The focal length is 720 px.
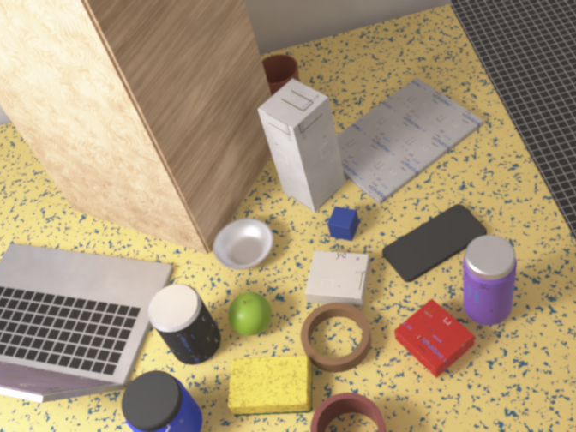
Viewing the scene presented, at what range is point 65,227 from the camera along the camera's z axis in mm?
1244

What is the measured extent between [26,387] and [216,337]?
10.37 inches

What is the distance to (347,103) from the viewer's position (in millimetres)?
1294

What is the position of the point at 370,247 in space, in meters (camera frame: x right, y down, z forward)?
(0.126, 0.048, 1.101)

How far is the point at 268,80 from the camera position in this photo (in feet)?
4.216

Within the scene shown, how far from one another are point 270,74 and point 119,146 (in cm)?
38.3

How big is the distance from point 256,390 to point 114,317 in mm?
273

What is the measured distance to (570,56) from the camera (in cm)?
226.5

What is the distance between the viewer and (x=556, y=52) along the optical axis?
2.285 meters

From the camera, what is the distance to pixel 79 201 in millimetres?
1222

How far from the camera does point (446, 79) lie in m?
1.283

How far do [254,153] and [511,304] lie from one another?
476 millimetres

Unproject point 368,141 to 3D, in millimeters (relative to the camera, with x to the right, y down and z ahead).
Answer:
(135, -126, 1217)

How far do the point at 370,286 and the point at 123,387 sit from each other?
1.252ft

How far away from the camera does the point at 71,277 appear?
116.1 cm

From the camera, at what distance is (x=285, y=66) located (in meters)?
1.273

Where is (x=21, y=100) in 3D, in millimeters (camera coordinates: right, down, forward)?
(-373, -162, 1019)

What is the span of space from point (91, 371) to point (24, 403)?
0.355 ft
